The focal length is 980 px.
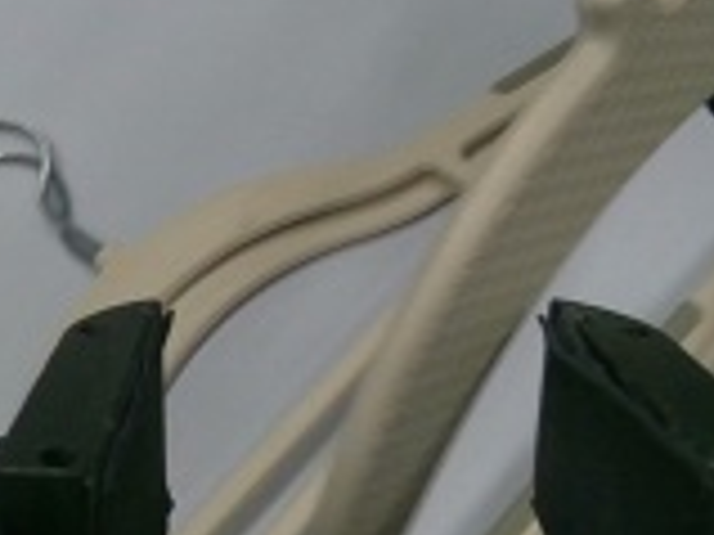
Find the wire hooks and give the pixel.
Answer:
(51, 204)

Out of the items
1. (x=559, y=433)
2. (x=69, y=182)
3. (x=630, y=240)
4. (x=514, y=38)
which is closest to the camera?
(x=559, y=433)

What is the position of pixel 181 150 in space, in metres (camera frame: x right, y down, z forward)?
(-0.050, -0.033, 0.276)

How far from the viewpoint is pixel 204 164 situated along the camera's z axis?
0.895 ft

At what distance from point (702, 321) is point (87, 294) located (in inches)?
5.94

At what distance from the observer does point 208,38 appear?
301mm

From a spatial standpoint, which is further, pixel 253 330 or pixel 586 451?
pixel 253 330

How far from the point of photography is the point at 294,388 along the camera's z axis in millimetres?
232

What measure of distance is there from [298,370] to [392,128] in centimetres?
7.9

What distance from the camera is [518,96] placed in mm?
273

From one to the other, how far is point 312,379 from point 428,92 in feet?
0.315

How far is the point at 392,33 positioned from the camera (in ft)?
0.975

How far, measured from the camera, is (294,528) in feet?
0.696

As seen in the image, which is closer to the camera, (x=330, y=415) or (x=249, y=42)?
(x=330, y=415)

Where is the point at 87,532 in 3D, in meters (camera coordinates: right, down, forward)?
(-0.021, 0.021, 0.073)

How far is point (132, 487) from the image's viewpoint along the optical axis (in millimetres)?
83

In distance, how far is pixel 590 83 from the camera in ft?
0.411

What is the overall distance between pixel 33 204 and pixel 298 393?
9.8 cm
